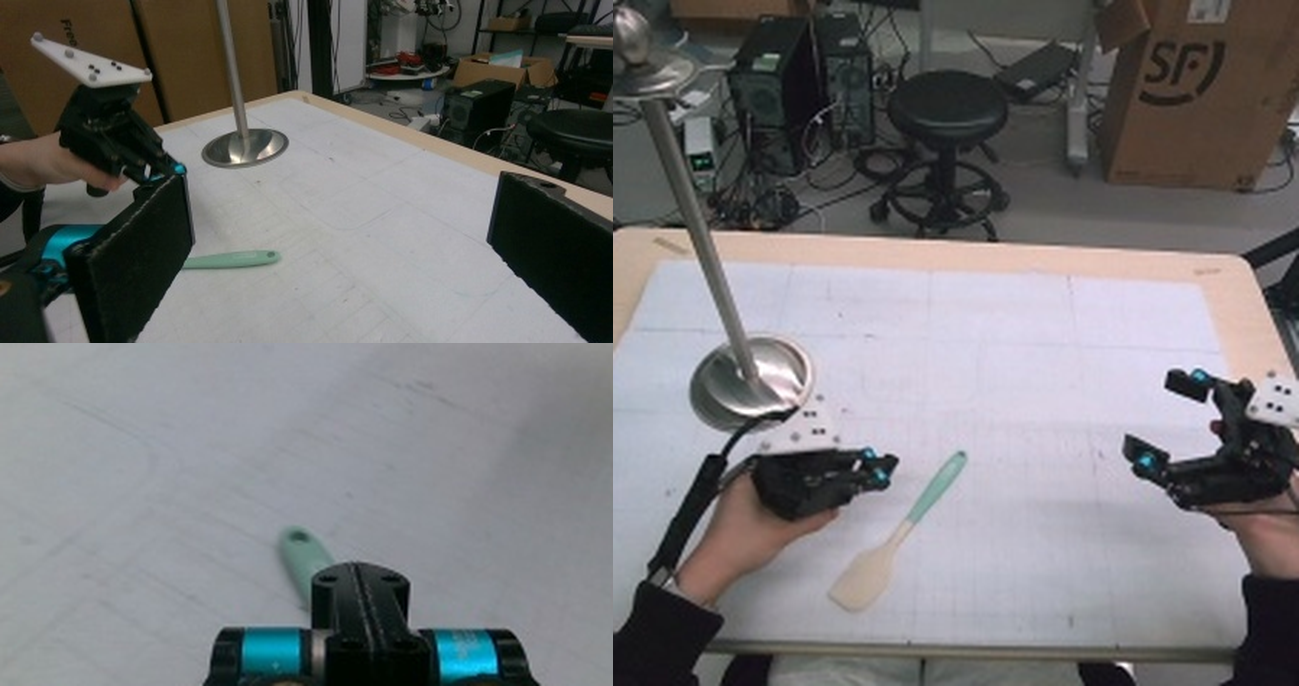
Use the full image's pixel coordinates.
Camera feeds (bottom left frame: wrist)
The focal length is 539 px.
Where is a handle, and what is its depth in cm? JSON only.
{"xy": [300, 551], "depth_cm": 20.9}
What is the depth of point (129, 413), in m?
0.268
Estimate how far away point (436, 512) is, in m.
0.241
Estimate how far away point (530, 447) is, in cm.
28.5
